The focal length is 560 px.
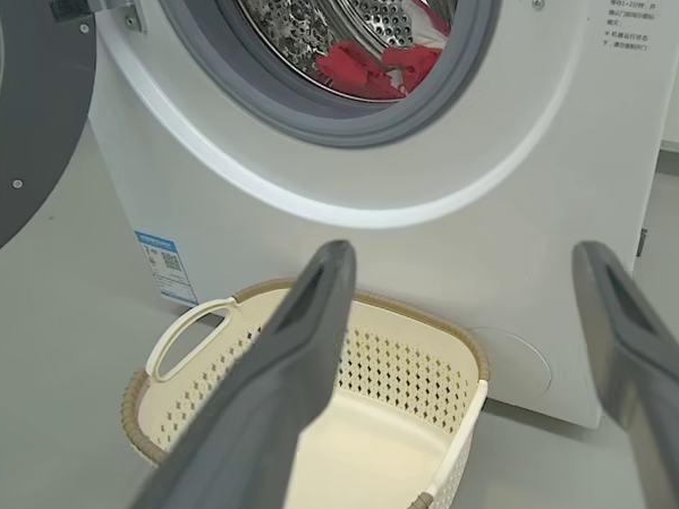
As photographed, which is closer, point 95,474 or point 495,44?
point 495,44

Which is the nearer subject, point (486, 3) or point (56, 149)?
point (486, 3)

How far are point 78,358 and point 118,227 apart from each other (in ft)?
1.04

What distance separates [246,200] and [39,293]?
0.47 m

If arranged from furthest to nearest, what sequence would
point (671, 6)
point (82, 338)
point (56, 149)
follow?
point (82, 338) > point (56, 149) > point (671, 6)

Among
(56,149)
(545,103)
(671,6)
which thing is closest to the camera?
(671,6)

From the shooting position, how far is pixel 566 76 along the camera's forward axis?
360 mm

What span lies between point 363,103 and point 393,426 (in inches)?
13.11

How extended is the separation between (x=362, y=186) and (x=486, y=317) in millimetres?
169

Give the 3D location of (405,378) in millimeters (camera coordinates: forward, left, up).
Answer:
(570, -67, -128)

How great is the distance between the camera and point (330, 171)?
52.1 centimetres

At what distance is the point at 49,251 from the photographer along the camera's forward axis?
97.1 cm

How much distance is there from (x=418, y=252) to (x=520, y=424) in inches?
9.28

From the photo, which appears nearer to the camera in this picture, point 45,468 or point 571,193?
point 571,193

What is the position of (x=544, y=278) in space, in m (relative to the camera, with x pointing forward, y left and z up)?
(0.449, -0.172, -0.020)

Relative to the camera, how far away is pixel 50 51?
0.50m

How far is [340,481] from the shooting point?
54.7 centimetres

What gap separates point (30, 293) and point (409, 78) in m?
0.66

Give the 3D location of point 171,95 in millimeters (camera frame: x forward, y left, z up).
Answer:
(575, 162, 155)

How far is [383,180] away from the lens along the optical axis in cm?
49.6

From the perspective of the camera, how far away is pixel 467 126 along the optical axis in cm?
42.7

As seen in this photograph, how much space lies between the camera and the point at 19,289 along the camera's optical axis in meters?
0.89

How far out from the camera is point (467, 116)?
0.42m
